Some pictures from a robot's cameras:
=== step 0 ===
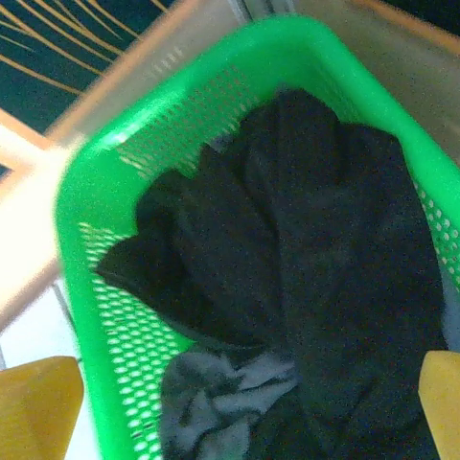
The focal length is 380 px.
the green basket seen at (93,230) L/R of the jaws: Left
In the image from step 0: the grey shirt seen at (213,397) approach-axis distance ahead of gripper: 12.3 centimetres
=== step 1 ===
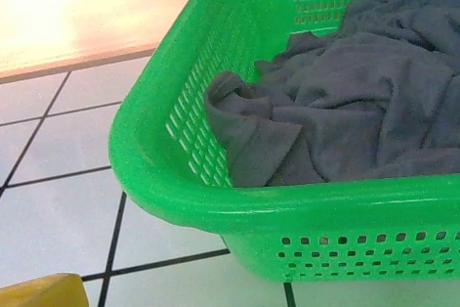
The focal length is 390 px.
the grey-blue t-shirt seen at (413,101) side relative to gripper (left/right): Right
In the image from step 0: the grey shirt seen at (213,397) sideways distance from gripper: Left by 2.3 centimetres
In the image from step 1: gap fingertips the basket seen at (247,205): 3.0 centimetres
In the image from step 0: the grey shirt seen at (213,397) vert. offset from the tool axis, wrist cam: Down by 15.4 centimetres
